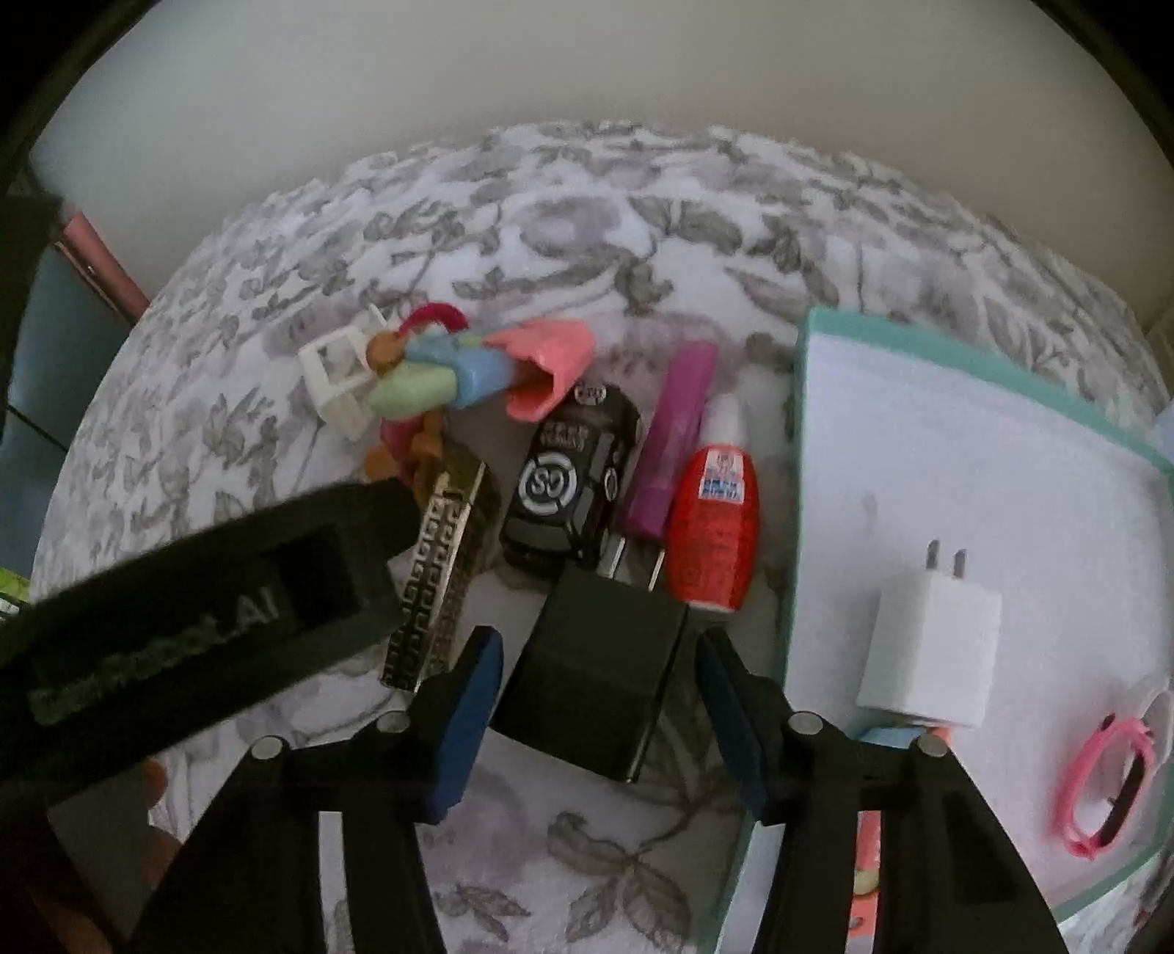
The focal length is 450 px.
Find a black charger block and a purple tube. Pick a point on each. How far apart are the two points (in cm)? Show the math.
Black charger block: pixel (595, 676), depth: about 10.9 cm
Purple tube: pixel (676, 441), depth: about 14.8 cm
Gap in the image plane: about 7.1 cm
Depth gap = 14.8 - 10.9 = 3.9 cm
Straight-line distance = sqrt(gap in the image plane^2 + depth gap^2) = sqrt(7.1^2 + 3.9^2) = 8.1 cm
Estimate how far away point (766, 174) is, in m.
0.227
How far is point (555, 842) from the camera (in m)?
0.118
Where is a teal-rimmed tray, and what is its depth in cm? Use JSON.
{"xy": [800, 441], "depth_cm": 12.4}
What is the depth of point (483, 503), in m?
0.151
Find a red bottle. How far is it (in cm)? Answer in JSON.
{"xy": [712, 529], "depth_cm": 13.0}
